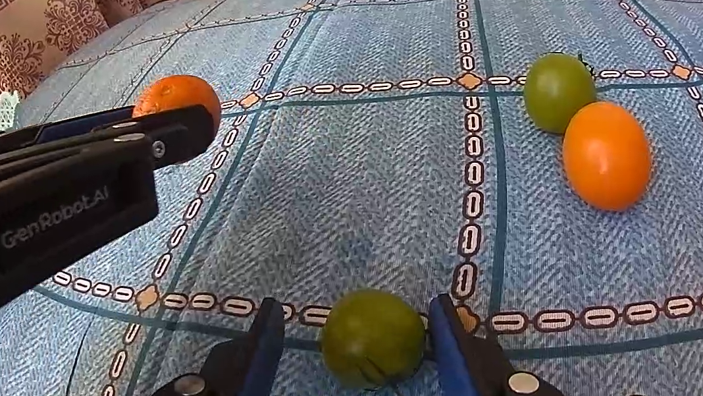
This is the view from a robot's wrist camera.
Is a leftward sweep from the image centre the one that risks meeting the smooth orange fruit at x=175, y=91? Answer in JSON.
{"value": "yes"}

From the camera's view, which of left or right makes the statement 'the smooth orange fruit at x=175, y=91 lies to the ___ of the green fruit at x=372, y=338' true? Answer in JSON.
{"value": "left"}

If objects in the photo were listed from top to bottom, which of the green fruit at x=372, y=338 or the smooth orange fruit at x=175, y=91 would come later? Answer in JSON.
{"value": "the green fruit"}

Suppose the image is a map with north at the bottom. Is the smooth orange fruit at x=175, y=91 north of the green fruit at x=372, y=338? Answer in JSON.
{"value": "no"}

